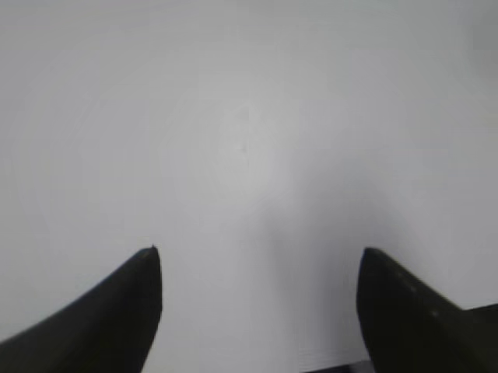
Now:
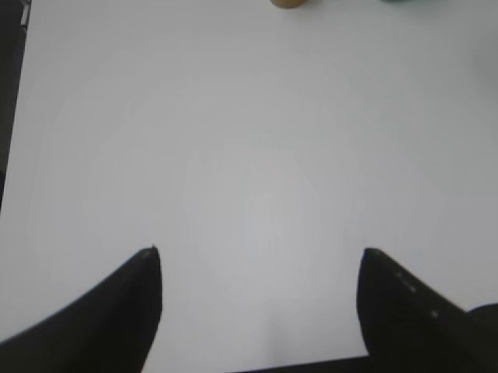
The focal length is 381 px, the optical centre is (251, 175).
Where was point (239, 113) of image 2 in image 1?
[200, 138]
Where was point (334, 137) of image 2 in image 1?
[310, 160]
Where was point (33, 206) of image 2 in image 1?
out of view
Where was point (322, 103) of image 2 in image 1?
[294, 118]
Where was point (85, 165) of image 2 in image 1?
[41, 213]
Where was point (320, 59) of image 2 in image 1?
[287, 58]
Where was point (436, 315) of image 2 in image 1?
on the gripper
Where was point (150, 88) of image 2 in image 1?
[93, 110]
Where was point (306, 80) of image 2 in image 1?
[273, 88]
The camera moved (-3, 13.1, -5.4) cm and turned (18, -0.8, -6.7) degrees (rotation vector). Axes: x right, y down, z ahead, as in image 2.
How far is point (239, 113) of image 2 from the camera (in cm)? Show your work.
Same point in image 1: (200, 138)
Lens distortion: small
With the camera's turn undone = (200, 138) rotated by (-18, 0.8, 6.7) degrees = (202, 253)
Parallax in y = 253 − 113 = 140 px
Pixels from centre = 253 − 175 = 78 px
Depth = (focal length × move down − pixels from centre × move ahead) / parallax = (381 × 13.1 − 78 × (-5.4)) / 140 = (4991.1 − (-421.2)) / 140 = 5412.3 / 140 = 38.7 cm
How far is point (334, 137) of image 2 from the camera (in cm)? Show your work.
Same point in image 1: (310, 160)
Lens distortion: small
With the camera's turn undone = (310, 160) rotated by (-18, 0.8, 6.7) degrees = (312, 290)
Parallax in y = 290 − 137 = 153 px
Pixels from centre = 290 − 175 = 115 px
Depth = (focal length × move down − pixels from centre × move ahead) / parallax = (381 × 13.1 − 115 × (-5.4)) / 153 = (4991.1 − (-621)) / 153 = 5612.1 / 153 = 36.7 cm
